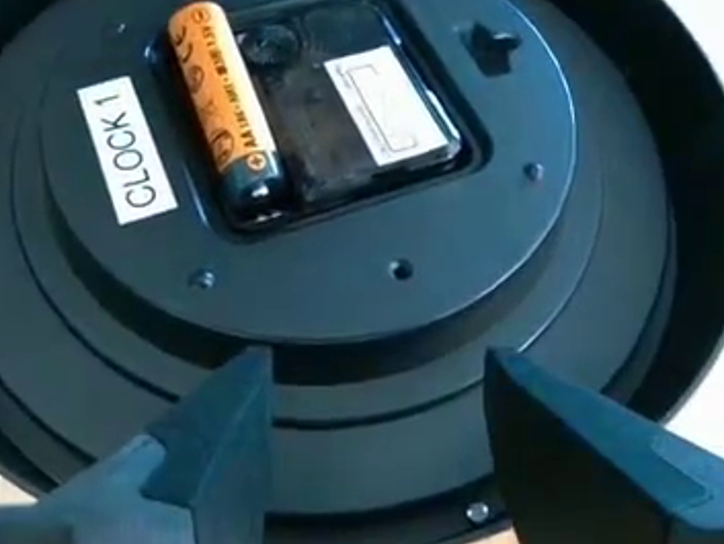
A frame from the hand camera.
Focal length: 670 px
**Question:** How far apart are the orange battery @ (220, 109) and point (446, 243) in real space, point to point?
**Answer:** roughly 2.3 in

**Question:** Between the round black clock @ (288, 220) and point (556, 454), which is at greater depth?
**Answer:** That would be the round black clock @ (288, 220).

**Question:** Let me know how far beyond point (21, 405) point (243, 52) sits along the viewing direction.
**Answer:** Roughly 1.1 in farther from the camera.

